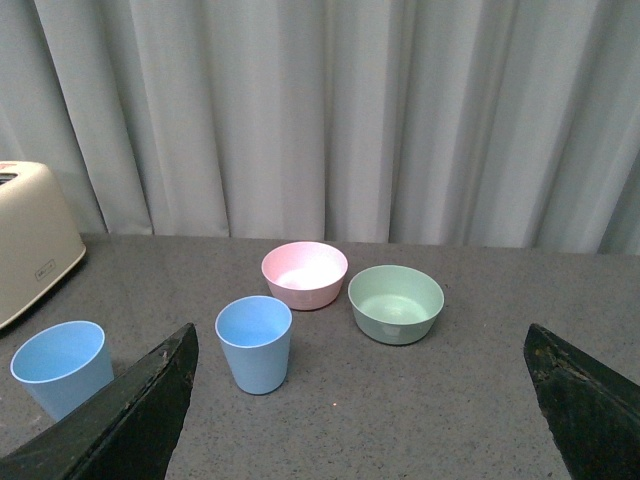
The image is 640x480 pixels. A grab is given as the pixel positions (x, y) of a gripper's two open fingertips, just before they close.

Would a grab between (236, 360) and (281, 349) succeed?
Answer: No

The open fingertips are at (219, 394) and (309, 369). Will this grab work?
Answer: No

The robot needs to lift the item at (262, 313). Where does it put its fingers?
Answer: [[212, 345], [298, 332]]

